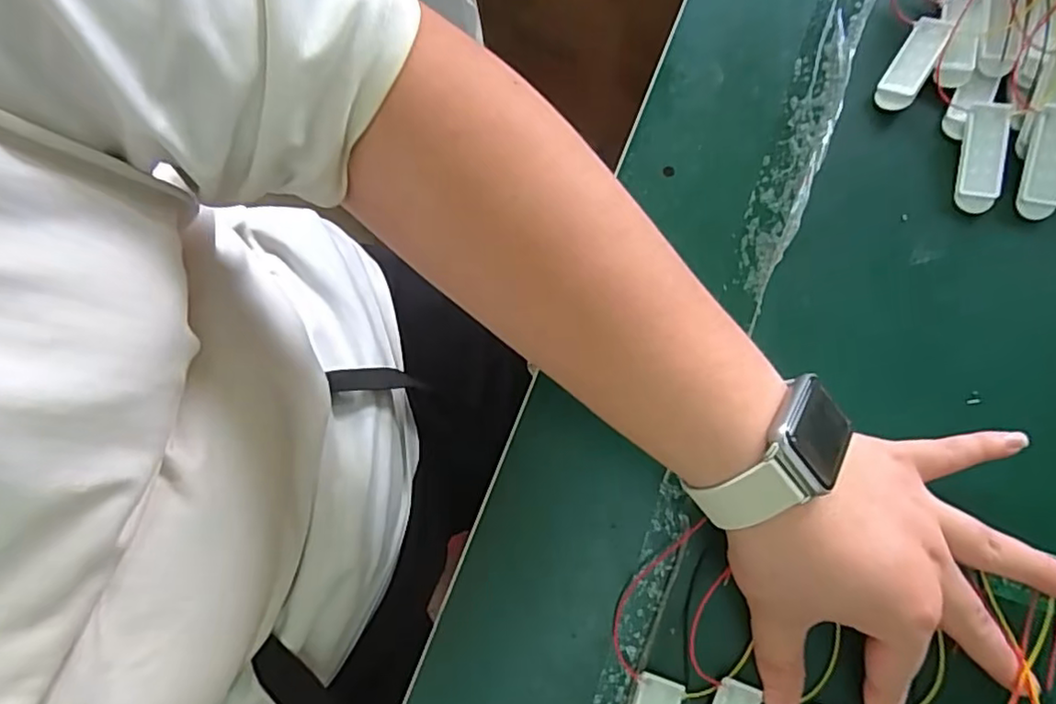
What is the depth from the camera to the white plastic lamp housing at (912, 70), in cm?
35.3
